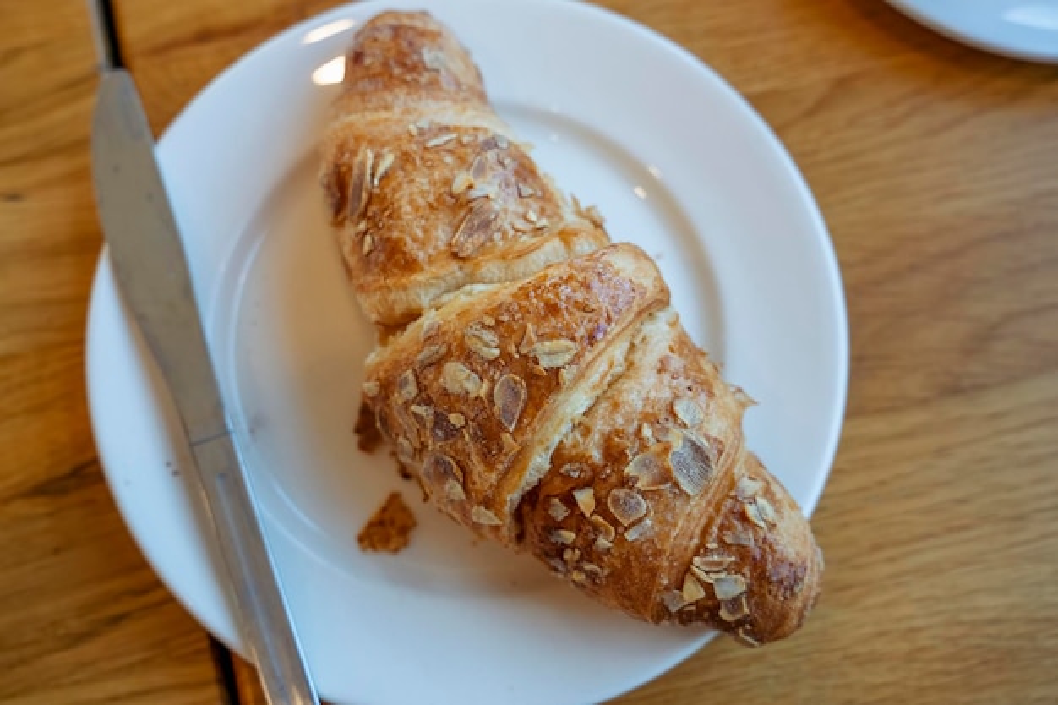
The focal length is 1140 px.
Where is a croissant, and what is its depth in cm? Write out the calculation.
Location: (545, 357)
Opposite edges: (347, 58), (752, 641)
Apparent size = √((752 - 347)² + (641 - 58)²) = 710 px
Physical size ≈ 16.5 cm
Distance from the camera = focal length · physical size / apparent size = 1140 · 16.5 / 710 = 26.5 cm
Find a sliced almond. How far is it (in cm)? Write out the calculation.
Location: (360, 185)
Opposite edges: (354, 220), (367, 147)
Apparent size = √((367 - 354)² + (220 - 147)²) = 74 px
Physical size ≈ 1.9 cm
Distance from the camera = focal length · physical size / apparent size = 1140 · 1.9 / 74 = 29.3 cm
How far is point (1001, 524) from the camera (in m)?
0.31
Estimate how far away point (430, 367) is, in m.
0.27
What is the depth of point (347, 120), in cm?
29.6
